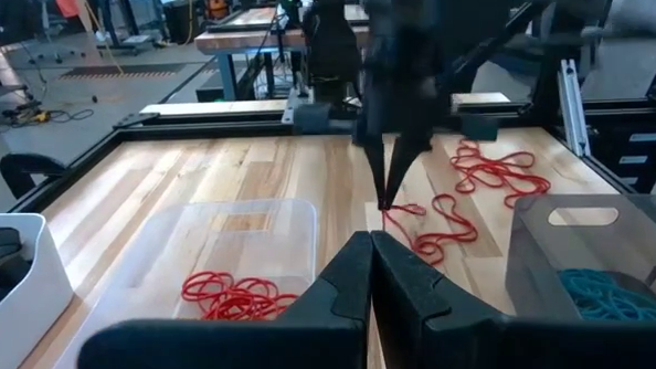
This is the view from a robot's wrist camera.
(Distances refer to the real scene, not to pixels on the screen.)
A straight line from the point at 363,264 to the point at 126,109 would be 3.83 m long.
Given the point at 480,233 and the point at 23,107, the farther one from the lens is the point at 23,107.
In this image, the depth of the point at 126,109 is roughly 3.35 m.
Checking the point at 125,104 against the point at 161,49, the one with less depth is the point at 125,104.
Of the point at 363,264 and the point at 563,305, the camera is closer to the point at 363,264.
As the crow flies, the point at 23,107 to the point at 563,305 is 4.55 m.
